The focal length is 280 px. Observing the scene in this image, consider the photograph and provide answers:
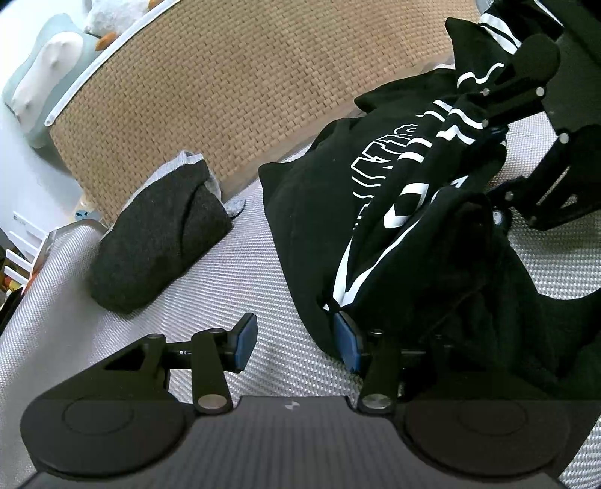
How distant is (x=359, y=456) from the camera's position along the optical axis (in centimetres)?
4.5

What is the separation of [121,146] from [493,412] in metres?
0.59

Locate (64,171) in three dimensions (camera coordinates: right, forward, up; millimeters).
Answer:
(-586, 508, 220)

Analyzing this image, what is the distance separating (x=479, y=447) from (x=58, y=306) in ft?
1.39

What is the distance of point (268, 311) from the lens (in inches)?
8.58

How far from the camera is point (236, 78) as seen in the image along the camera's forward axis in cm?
41.8

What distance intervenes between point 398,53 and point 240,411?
57.8 cm

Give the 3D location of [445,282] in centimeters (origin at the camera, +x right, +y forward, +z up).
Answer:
(6.8, 12.2, -1.0)

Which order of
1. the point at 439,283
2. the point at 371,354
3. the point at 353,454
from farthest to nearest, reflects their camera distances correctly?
the point at 439,283
the point at 371,354
the point at 353,454

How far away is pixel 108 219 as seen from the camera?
475 millimetres

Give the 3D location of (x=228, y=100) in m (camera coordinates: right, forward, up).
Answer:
(-0.123, 0.433, 0.278)

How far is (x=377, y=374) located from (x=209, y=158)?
19.06 inches

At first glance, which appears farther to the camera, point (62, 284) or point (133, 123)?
point (133, 123)

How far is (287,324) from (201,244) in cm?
20.5

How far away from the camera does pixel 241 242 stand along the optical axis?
32.4cm

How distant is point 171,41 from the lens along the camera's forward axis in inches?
14.31

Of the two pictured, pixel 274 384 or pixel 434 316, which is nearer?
pixel 434 316

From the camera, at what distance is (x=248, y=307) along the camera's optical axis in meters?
0.23

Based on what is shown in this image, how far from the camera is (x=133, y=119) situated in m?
0.41

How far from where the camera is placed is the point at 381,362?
0.268 feet

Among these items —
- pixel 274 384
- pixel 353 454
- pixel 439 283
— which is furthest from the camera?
pixel 274 384

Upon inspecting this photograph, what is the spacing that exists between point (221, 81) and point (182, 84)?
2.81 inches

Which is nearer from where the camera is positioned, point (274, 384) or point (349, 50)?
point (274, 384)
